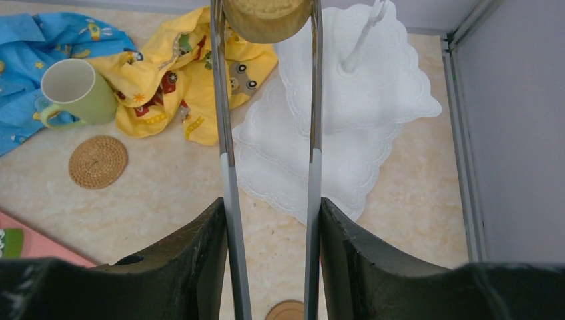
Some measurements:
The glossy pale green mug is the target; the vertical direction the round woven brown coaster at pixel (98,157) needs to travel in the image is up.
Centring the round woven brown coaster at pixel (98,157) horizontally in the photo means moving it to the right.
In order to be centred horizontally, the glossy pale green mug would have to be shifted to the right.
